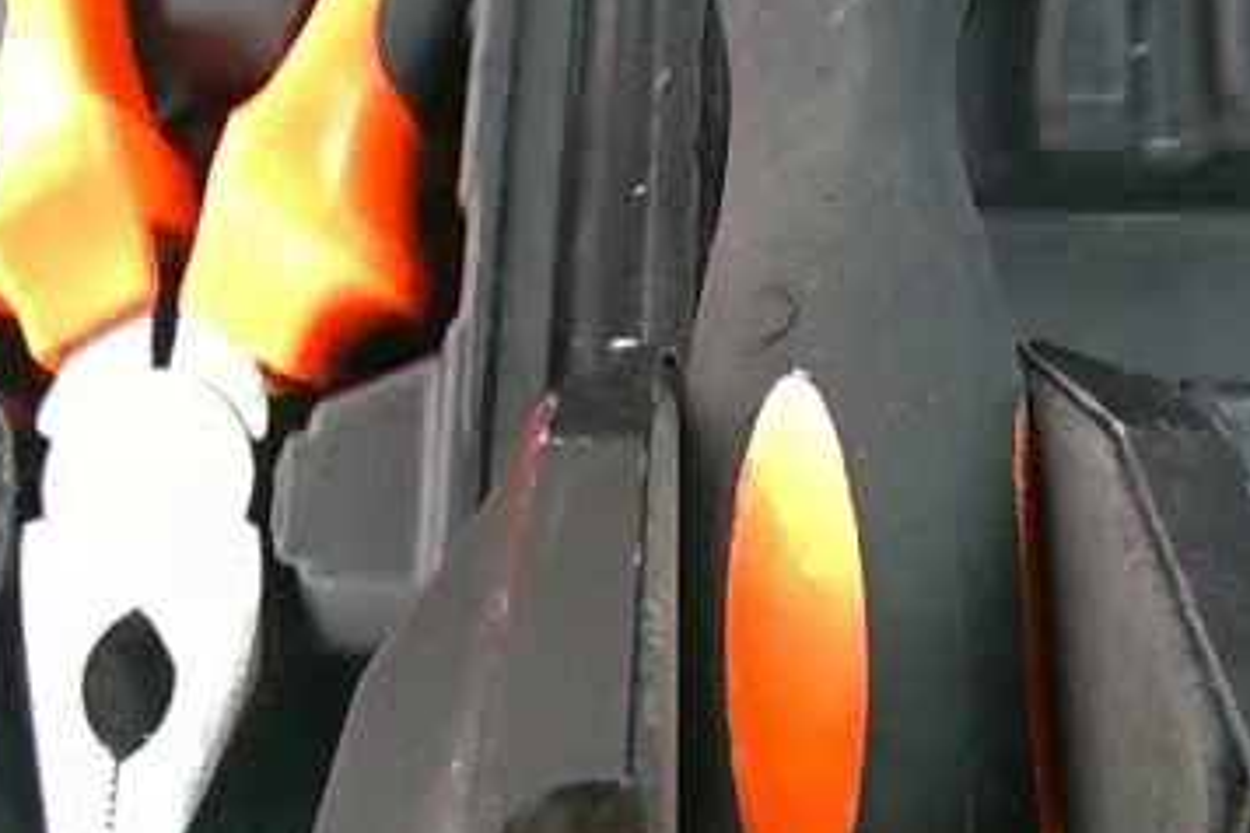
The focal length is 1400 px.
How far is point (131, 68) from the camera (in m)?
0.130
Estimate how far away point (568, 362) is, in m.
0.111
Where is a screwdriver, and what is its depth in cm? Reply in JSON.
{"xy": [842, 498], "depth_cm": 7.6}
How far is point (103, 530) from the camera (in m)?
0.115
